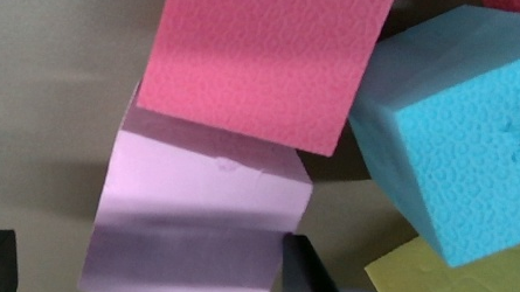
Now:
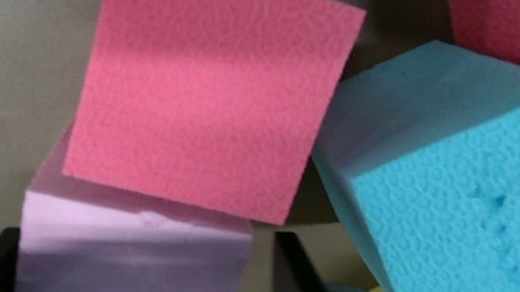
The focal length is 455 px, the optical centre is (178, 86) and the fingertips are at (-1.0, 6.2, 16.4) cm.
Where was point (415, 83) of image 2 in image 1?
[447, 38]
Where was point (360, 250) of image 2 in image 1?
[395, 199]
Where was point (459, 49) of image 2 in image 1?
[488, 9]
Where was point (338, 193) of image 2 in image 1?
[376, 139]
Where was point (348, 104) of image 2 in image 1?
[385, 60]
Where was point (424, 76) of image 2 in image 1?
[456, 32]
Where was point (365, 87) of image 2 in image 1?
[399, 45]
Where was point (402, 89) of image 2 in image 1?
[436, 44]
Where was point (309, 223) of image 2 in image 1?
[346, 179]
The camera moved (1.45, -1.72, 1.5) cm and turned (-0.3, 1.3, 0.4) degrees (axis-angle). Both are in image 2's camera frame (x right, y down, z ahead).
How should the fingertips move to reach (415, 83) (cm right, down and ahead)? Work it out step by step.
Match in image 1: (447, 38)
Lens distortion: small
Corrected for the turn = (447, 38) rotated by (0.3, -1.3, -0.4) degrees = (433, 34)
Disparity in y = 34 − 83 = -49 px
Pixels from centre = 34 − 86 = -52 px
Depth = (focal length × move down − pixels from centre × move ahead) ÷ disparity = (455 × (-1.72) − (-52) × 1.5) ÷ (-49) = (-782.6 − (-78)) ÷ (-49) = -704.6 ÷ (-49) = 14.4 cm
Right of the camera = (x − centre x) × depth ÷ focal length = (415 − 178) × 14.4 ÷ 455 = 7.5 cm
Down from the camera = (y − centre y) × depth ÷ focal length = (83 − 86) × 14.4 ÷ 455 = -0.1 cm
From the fingertips = (right, down, depth) − fingertips = (7.5, -0.1, 14.4) − (-1.0, 6.2, 16.4) = (8.5, -6.3, -2.0) cm
Between the fingers? no
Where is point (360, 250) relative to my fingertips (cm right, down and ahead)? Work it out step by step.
Match in image 1: (395, 199)
Lens distortion: small
Corrected for the turn = (395, 199) rotated by (0.3, -1.3, -0.4) degrees = (383, 194)
Disparity in y = 194 − 250 = -56 px
Pixels from centre = 194 − 86 = 108 px
Depth = (focal length × move down − pixels from centre × move ahead) ÷ disparity = (455 × (-1.72) − 108 × 1.5) ÷ (-56) = (-782.6 − 162) ÷ (-56) = -944.6 ÷ (-56) = 16.9 cm
Right of the camera = (x − centre x) × depth ÷ focal length = (360 − 178) × 16.9 ÷ 455 = 6.8 cm
Down from the camera = (y − centre y) × depth ÷ focal length = (250 − 86) × 16.9 ÷ 455 = 6.1 cm
From the fingertips = (right, down, depth) − fingertips = (6.8, 6.1, 16.9) − (-1.0, 6.2, 16.4) = (7.8, -0.1, 0.5) cm
Between the fingers? no
